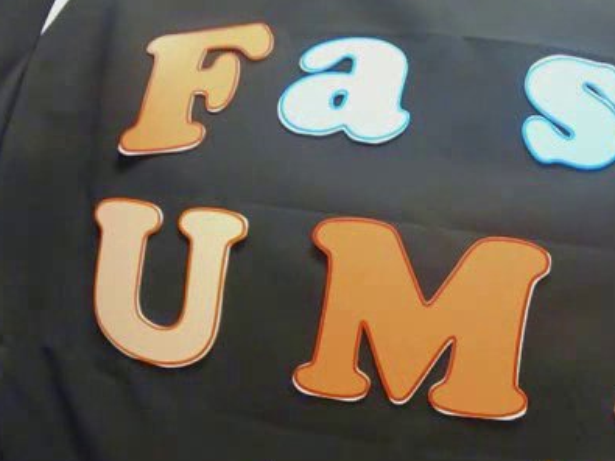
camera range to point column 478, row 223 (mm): 733
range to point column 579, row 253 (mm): 679
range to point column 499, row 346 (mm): 693
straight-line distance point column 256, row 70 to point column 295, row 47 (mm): 90
